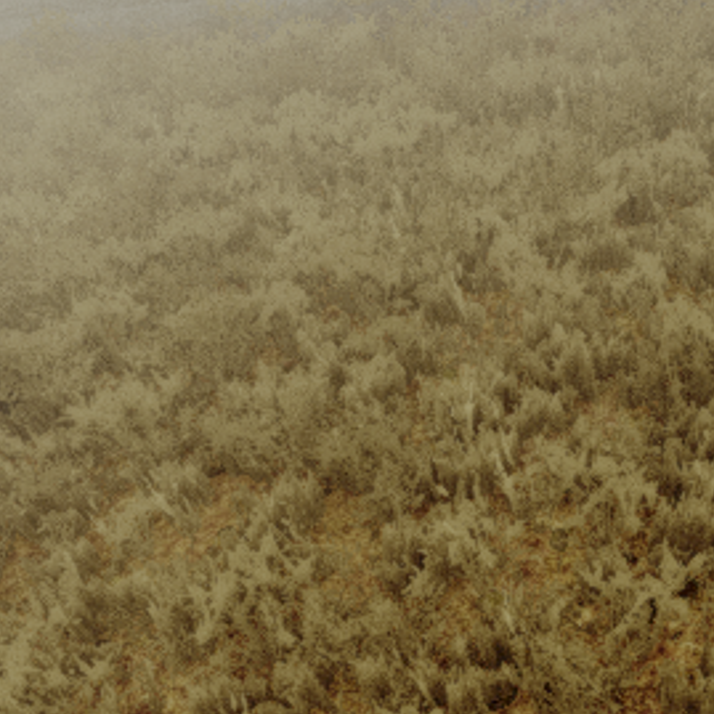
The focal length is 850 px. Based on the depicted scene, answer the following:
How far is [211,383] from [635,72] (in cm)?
513

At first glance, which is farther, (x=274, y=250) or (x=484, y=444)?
(x=274, y=250)

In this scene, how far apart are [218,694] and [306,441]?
5.53ft

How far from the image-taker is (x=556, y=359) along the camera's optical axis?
5.02 meters

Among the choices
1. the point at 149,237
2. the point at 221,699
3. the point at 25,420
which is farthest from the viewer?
the point at 149,237

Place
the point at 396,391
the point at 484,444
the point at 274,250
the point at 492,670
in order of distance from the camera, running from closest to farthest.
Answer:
the point at 492,670, the point at 484,444, the point at 396,391, the point at 274,250

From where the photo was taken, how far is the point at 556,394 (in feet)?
16.3

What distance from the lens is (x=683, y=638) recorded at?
3635 mm

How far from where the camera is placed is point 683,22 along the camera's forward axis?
28.6ft

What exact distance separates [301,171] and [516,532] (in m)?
5.18

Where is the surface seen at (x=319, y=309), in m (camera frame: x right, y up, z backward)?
(-0.23, 0.29, -6.05)

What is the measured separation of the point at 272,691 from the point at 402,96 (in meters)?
6.95

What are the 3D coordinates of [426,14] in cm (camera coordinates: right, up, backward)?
(90, 401, -1093)

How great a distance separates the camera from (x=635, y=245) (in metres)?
5.99

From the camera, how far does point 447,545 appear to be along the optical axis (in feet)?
13.2

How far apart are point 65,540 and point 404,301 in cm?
260

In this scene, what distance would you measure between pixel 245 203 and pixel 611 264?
3.08m

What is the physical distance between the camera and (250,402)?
5015 millimetres

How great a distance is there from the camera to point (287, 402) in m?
4.81

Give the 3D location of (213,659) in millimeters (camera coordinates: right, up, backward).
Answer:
(-626, -1353, -3684)

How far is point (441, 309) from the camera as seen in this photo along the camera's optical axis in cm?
601

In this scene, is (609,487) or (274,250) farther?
(274,250)

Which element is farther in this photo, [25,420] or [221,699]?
[25,420]
